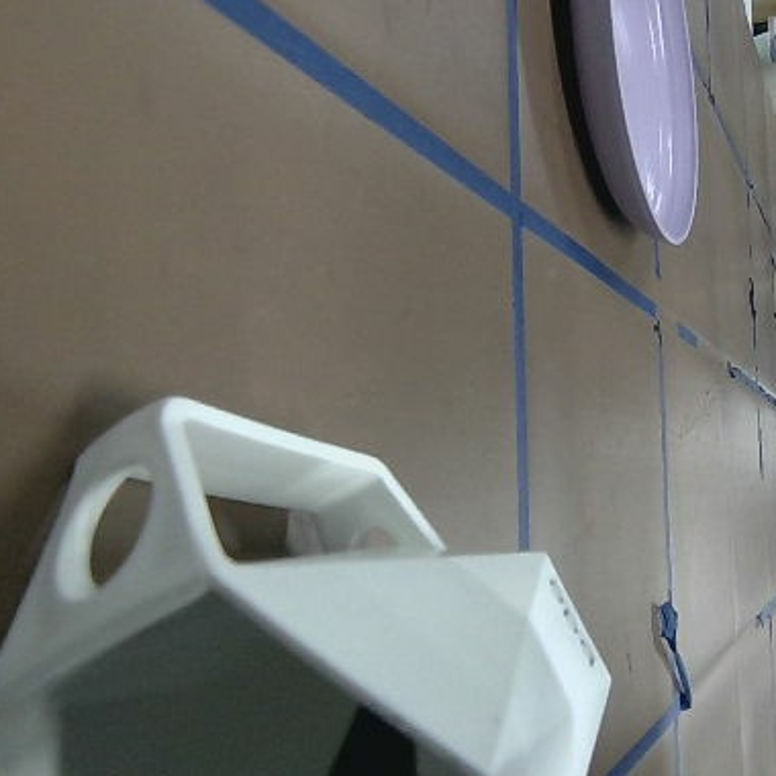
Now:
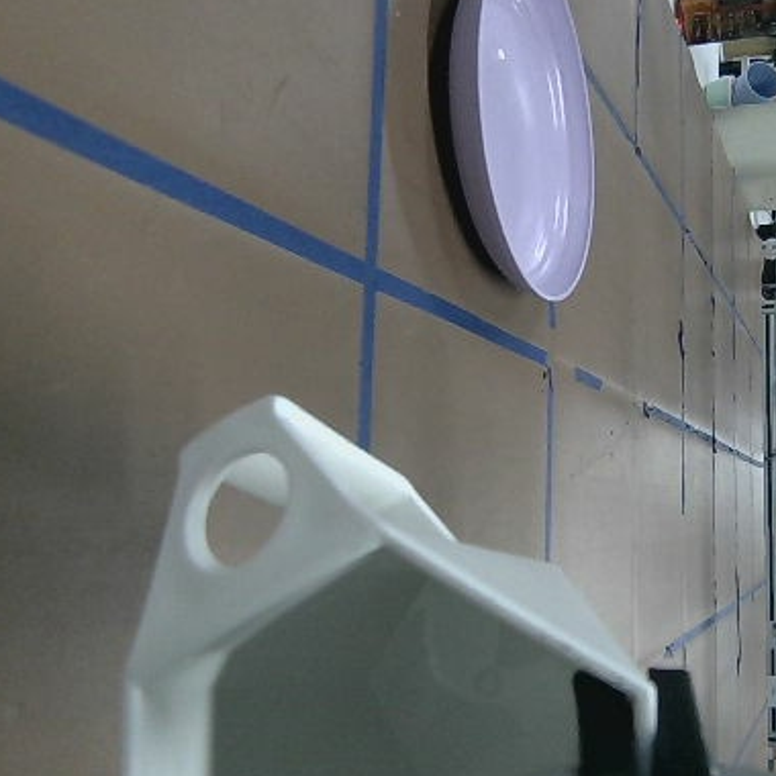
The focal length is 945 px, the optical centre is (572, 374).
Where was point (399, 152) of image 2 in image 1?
[532, 76]
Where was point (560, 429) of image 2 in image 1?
[669, 386]
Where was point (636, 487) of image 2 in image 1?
[727, 449]
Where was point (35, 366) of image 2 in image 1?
[241, 285]
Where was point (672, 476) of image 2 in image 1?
[752, 441]
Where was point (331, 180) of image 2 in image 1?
[480, 100]
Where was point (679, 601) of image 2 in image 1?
[763, 569]
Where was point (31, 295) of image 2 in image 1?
[233, 201]
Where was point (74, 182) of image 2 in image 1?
[264, 75]
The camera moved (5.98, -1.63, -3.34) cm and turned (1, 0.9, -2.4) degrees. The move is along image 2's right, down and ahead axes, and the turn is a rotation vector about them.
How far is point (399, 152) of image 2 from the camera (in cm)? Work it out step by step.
Match in image 1: (532, 76)
Lens distortion: small
Corrected for the turn = (532, 76) rotated by (-1, -0.9, 2.4) degrees = (529, 92)
Shift in x = 529 - 399 = 130 px
Pixels from centre = 529 - 572 = -43 px
Depth = (focal length * move right - pixels from centre * move ahead) / shift = (945 * 5.98 - (-43) * (-3.34)) / 130 = (5651.1 - 143.62) / 130 = 5507.48 / 130 = 42.4 cm
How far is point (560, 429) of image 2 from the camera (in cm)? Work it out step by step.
Match in image 1: (669, 386)
Lens distortion: small
Corrected for the turn = (669, 386) rotated by (-1, -0.9, 2.4) degrees = (653, 406)
Shift in x = 653 - 560 = 93 px
Pixels from centre = 653 - 572 = 81 px
Depth = (focal length * move right - pixels from centre * move ahead) / shift = (945 * 5.98 - 81 * (-3.34)) / 93 = (5651.1 - (-270.54)) / 93 = 5921.64 / 93 = 63.7 cm
